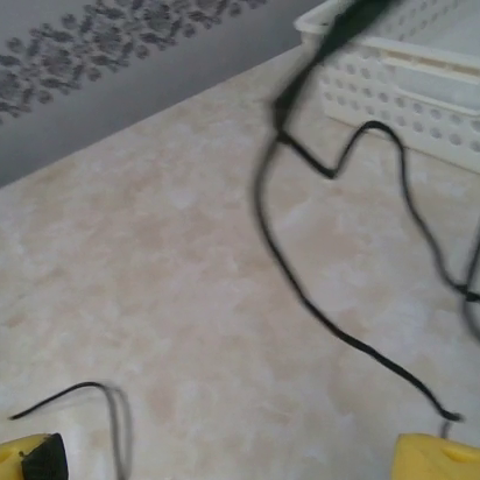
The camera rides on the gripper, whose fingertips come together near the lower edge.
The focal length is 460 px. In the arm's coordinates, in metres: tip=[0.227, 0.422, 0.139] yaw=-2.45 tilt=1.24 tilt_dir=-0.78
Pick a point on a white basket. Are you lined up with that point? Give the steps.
White basket: pixel (460, 75)
Spot straight below the gripper: below the image
Offset right in the image: about 0.126 m
Offset up in the image: about 0.224 m
Image right, in the arm's axes = (cos(yaw), sin(yaw)) = (cos(-2.45), sin(-2.45)) = (-0.770, -0.638)
Image up, in the arm's axes = (-sin(yaw), cos(yaw)) = (0.638, -0.770)
Move = offset right * image right + offset up * image up = 0.126 * (-0.770, -0.638) + 0.224 * (0.638, -0.770) = (0.046, -0.253) m
Target = tip + move = (0.227, 0.422) + (0.046, -0.253) = (0.273, 0.169) m
Distance to move = sqrt(0.046^2 + (-0.253)^2) = 0.257 m
Lined up (within 0.02 m)? 0.257 >= 0.02, so no
